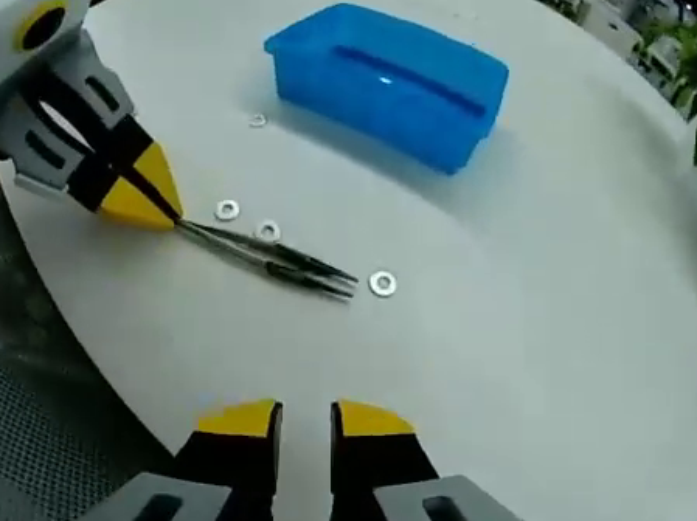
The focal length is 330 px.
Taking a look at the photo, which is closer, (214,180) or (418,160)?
(214,180)

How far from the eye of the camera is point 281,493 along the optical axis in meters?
0.129

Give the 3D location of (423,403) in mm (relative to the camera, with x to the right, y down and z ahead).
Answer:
(40, 74, 156)

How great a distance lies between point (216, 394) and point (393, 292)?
0.108 meters

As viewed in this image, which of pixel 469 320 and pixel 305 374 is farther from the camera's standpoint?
pixel 469 320

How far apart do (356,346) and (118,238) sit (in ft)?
0.528

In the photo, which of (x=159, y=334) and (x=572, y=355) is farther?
(x=572, y=355)

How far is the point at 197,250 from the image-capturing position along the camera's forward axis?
0.176 meters

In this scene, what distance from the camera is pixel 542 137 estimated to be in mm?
259

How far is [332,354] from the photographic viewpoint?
0.532ft

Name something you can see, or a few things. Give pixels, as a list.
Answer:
- blue container (387, 78)

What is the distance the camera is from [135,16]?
319 millimetres

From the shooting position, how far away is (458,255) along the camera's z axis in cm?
19.4

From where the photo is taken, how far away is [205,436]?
7.3cm

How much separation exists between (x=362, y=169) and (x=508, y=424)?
0.603 feet

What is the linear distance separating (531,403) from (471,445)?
0.046 meters

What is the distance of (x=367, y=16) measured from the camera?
23.5cm

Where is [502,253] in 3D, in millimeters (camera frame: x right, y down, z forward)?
(101, -3, 199)
